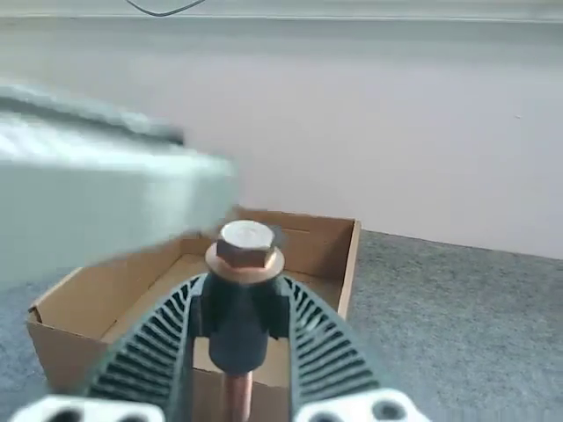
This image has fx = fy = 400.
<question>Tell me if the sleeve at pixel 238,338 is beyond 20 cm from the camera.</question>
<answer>no</answer>
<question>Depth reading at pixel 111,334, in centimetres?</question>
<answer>30.8</answer>
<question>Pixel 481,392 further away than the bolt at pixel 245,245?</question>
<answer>yes</answer>
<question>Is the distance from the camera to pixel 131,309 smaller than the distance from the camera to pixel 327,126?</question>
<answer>yes</answer>
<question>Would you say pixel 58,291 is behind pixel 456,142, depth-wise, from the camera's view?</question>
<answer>no</answer>
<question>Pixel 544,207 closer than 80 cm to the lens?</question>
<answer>yes</answer>
